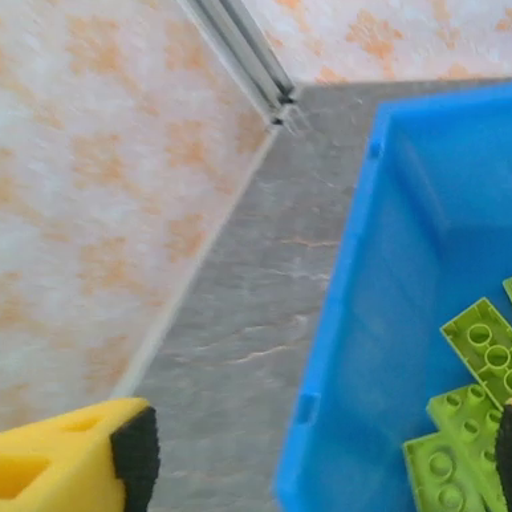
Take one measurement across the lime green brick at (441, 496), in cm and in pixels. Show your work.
Physical span: about 3.0 cm
Opposite edges: (415, 503), (474, 488)
Span in pixels = sqrt((474 - 415)^2 + (503 - 488)^2) = 61 px
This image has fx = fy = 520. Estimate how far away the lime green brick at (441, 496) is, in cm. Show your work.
Distance from the camera = focal length * physical span / span in pixels = 520 * 3.0 / 61 = 25.6 cm
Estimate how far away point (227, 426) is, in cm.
35.2
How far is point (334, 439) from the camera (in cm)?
21.6
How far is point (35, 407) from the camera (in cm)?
43.0
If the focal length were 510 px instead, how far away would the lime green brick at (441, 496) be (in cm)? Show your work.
Distance from the camera = focal length * physical span / span in pixels = 510 * 3.0 / 61 = 25.1 cm
